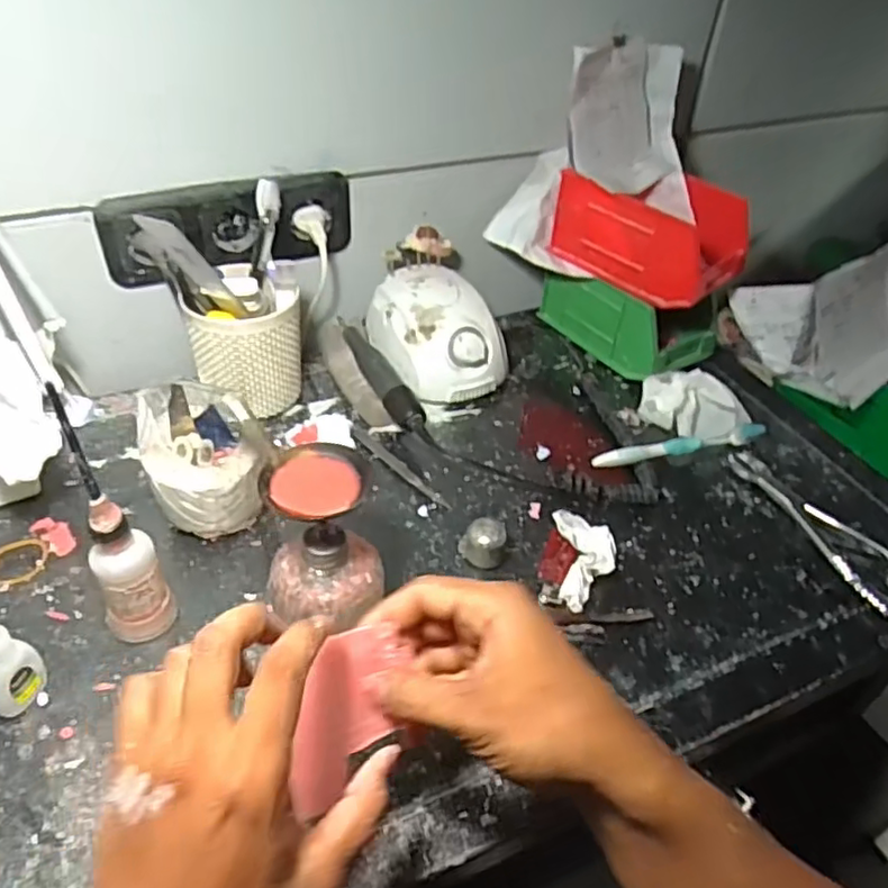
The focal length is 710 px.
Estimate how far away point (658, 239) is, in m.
0.66
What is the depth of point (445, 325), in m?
0.66
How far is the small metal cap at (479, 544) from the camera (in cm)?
53.9
